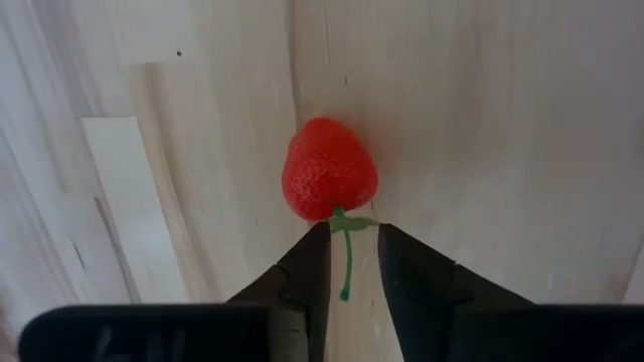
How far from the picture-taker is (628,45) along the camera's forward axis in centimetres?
11.0

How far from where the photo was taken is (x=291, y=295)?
6.1 cm

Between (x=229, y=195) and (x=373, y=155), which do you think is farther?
(x=229, y=195)

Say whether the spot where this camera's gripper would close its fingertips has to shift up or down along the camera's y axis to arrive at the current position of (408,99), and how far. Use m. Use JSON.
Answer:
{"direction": "up", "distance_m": 0.055}

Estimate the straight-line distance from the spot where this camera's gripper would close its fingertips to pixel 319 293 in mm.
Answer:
38

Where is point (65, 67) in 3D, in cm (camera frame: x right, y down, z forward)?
(-14.4, -6.5, 18.0)

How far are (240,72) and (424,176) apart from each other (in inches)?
3.83

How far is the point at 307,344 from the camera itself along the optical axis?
61mm

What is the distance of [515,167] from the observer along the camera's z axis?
0.134m

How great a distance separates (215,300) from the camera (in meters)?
0.215

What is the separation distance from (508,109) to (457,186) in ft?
0.123

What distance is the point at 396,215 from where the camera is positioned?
157 mm

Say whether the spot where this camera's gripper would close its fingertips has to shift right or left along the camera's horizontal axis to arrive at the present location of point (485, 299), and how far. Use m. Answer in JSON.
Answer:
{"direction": "right", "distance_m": 0.019}

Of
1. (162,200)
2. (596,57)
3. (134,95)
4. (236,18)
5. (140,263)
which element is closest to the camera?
(596,57)

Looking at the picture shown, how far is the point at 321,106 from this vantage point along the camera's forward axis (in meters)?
0.148

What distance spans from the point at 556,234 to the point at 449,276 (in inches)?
4.03

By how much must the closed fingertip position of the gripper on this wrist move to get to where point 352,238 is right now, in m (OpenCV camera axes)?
(0.004, 0.009, 0.059)

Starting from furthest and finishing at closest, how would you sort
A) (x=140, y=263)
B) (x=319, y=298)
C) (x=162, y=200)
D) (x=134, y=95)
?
(x=140, y=263) → (x=162, y=200) → (x=134, y=95) → (x=319, y=298)

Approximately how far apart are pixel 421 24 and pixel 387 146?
5.0 centimetres

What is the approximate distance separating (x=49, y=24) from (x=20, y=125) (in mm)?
76

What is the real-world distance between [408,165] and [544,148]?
54 mm

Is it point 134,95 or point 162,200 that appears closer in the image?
point 134,95

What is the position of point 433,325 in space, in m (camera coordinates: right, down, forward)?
(0.022, 0.029, 0.065)

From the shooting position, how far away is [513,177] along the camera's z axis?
136mm

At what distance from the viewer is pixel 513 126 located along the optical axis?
12.9 centimetres

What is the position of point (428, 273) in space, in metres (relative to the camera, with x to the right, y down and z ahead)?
(0.022, 0.019, 0.070)
